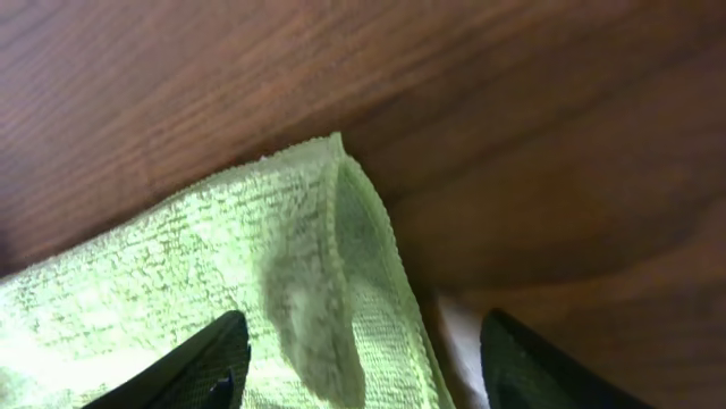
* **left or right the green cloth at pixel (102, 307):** left
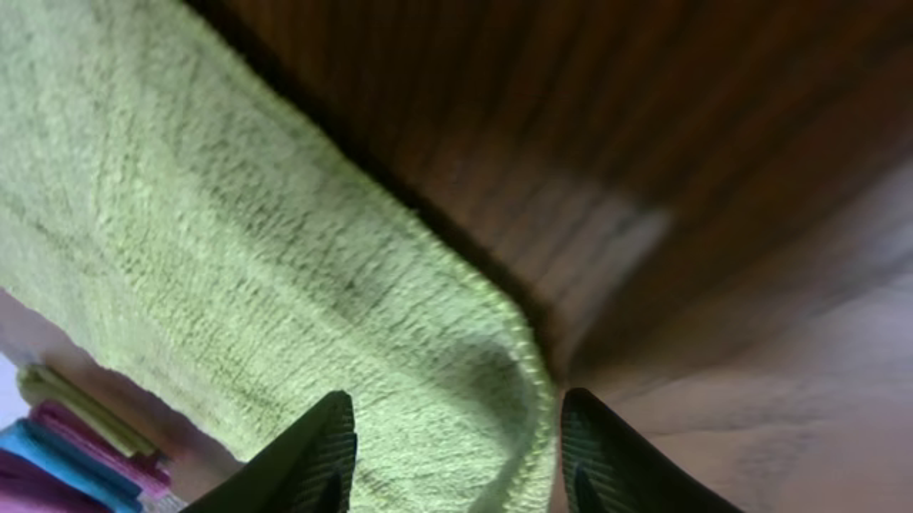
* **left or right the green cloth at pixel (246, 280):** left
